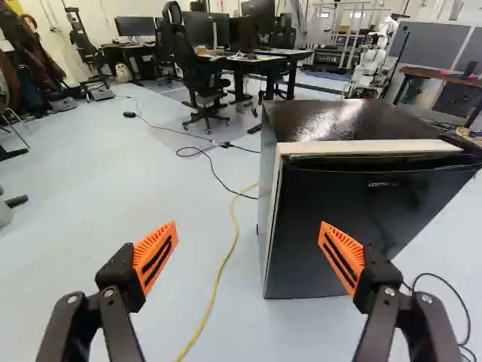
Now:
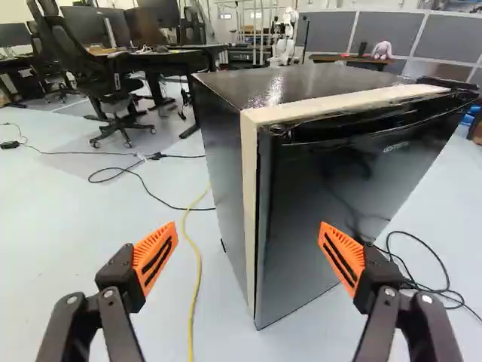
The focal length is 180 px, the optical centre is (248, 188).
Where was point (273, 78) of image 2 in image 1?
[318, 115]
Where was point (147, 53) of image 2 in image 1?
[239, 58]
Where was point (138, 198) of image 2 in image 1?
[205, 176]
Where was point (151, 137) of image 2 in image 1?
[226, 128]
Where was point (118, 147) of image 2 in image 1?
[200, 132]
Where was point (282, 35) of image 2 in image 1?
[372, 46]
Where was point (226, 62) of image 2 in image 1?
[310, 63]
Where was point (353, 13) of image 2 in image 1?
[467, 27]
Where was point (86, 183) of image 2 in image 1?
[174, 156]
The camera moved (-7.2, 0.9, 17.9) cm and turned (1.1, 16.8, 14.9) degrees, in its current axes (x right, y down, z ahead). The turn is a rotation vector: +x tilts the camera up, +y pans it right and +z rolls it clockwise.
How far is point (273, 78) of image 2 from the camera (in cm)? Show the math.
In image 1: (318, 115)
Lens distortion: small
Without the rotation = (318, 115) rotated by (-1.1, -16.8, -14.9) degrees = (243, 115)
Shift in y = 115 - 78 = 37 px
Pixels from centre = 115 - 188 = -73 px
Depth = (focal length * move down - pixels from centre * move ahead) / shift = (180 * 0.9 - (-73) * 17.9) / 37 = (162 - (-1306.7)) / 37 = 1468.7 / 37 = 39.7 cm
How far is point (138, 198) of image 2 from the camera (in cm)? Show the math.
In image 1: (205, 176)
Lens distortion: small
Without the rotation = (205, 176) rotated by (-1.1, -16.8, -14.9) degrees = (142, 199)
Shift in x = 142 - 138 = 4 px, too small to triangulate
Depth ~ 129.0 cm
